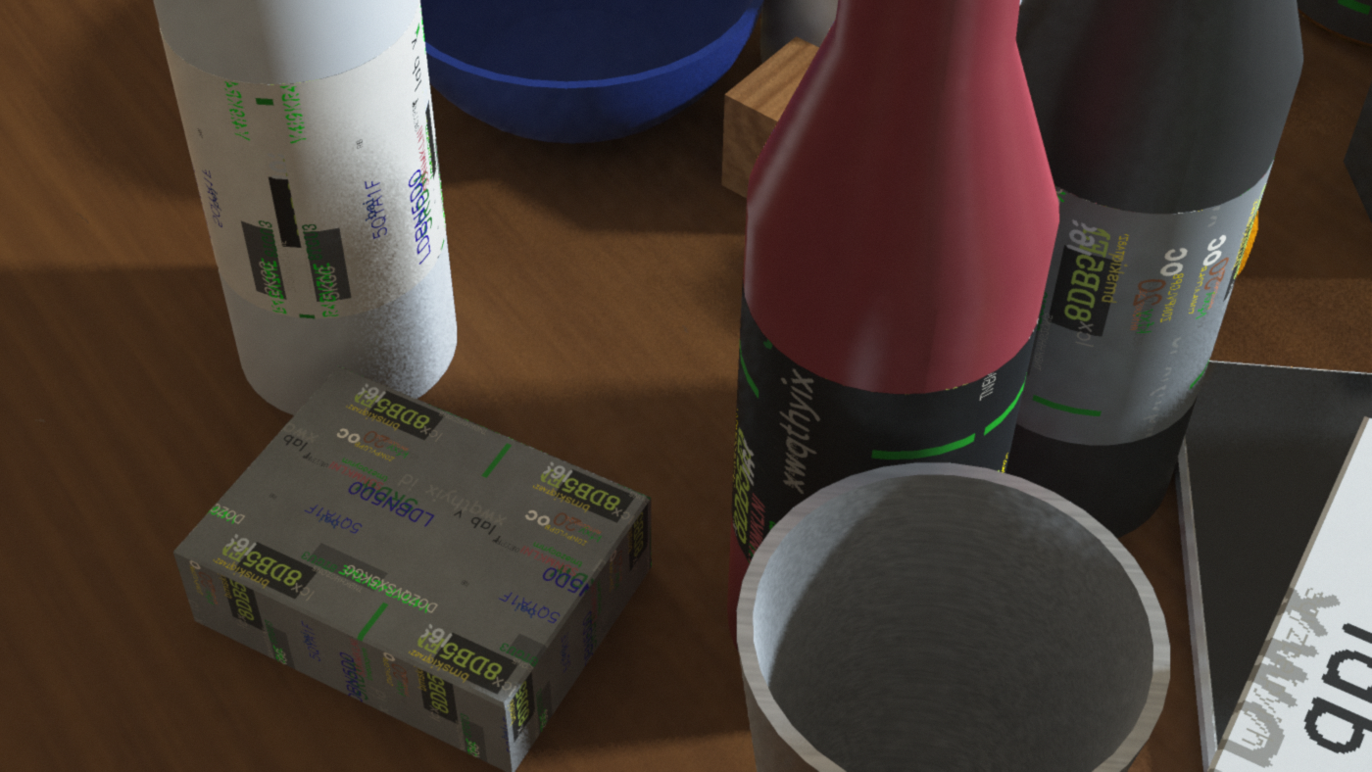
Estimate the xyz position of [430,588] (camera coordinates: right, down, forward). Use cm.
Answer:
(-5.9, 4.6, 43.3)

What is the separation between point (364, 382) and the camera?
18.71 inches

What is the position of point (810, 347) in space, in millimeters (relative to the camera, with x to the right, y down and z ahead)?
(24, -7, 359)

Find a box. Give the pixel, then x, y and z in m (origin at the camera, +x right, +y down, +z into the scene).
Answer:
(419,564), at (-0.062, 0.042, 0.438)

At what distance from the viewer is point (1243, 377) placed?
50.9 cm

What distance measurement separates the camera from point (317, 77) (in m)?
0.421

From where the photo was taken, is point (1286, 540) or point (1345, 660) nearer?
point (1345, 660)

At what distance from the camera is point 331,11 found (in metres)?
0.410

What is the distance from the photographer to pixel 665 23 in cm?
61.1

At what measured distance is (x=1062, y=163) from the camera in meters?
0.395

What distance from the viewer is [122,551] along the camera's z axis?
47.6cm

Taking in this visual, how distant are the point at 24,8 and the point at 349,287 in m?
0.229

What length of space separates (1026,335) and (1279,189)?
23.9 cm

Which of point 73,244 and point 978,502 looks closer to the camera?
point 978,502

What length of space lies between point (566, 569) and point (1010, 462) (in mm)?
114

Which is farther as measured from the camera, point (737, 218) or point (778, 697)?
point (737, 218)

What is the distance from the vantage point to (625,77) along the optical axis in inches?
20.91

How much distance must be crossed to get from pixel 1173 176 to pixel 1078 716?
11.2 cm
